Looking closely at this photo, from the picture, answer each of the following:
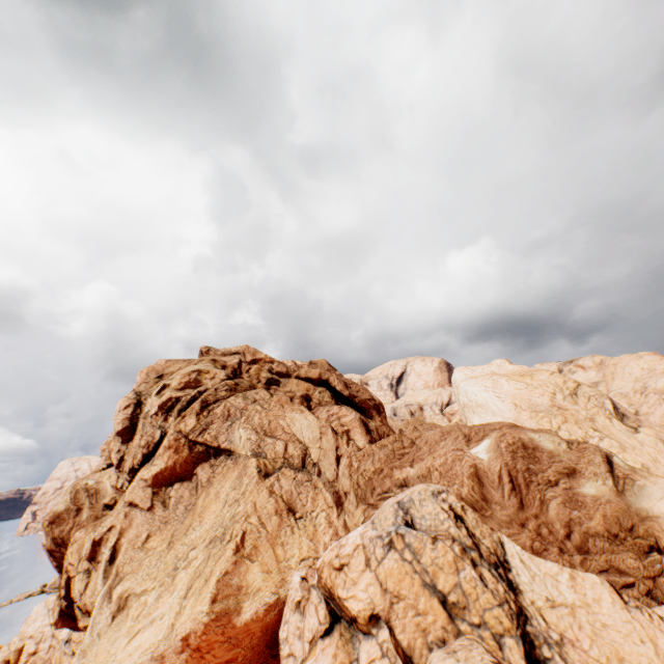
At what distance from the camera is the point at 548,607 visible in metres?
17.5

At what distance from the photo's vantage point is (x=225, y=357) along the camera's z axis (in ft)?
127

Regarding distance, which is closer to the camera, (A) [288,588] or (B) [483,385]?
(A) [288,588]

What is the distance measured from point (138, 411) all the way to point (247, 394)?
9.67 m

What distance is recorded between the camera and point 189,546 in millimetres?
22781

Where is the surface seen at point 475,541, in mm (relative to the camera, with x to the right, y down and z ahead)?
(8447, 12289, 19516)

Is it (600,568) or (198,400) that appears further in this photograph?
(198,400)

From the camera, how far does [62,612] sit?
86.1ft

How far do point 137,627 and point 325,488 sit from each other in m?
14.1

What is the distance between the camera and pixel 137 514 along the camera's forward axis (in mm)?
24812

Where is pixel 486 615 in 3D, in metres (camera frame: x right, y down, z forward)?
(7.69, 14.16, 16.56)

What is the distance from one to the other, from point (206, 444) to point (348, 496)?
41.7 feet

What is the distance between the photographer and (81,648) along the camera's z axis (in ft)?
63.3

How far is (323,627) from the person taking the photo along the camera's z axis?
1819 cm

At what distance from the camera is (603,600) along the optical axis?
17562 mm

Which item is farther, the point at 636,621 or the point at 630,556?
the point at 630,556

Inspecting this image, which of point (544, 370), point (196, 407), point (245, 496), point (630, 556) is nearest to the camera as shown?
point (630, 556)

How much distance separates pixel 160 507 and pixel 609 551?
29633mm

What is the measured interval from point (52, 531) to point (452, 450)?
43486 mm

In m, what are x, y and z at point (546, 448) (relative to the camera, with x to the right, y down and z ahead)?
(14.46, 7.88, 22.41)

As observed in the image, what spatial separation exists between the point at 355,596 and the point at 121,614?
1488cm

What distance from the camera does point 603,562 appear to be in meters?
18.7

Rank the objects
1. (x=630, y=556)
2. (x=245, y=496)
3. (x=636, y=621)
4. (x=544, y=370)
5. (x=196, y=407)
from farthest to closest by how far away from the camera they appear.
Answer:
(x=544, y=370)
(x=196, y=407)
(x=245, y=496)
(x=630, y=556)
(x=636, y=621)
